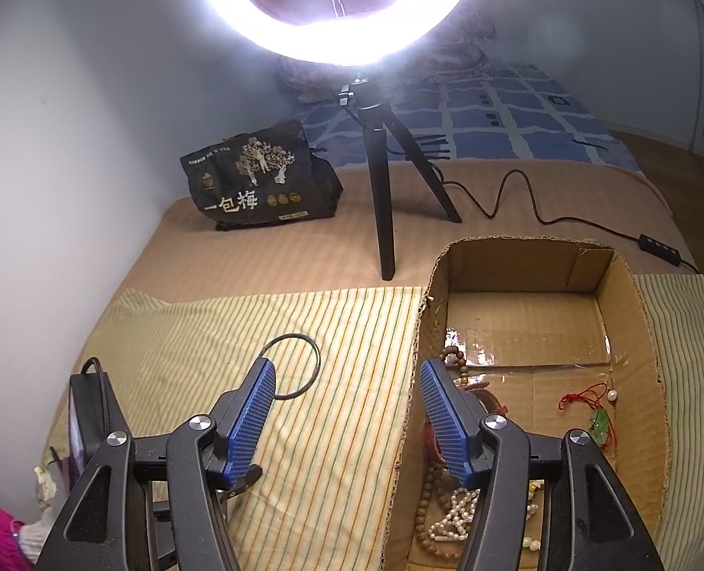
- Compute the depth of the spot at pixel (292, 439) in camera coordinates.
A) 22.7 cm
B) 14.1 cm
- A)
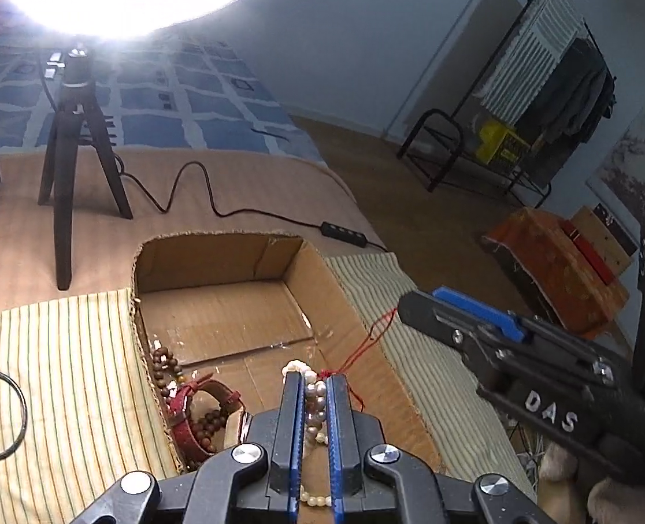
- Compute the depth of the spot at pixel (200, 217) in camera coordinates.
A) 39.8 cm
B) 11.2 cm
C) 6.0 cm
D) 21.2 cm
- A)
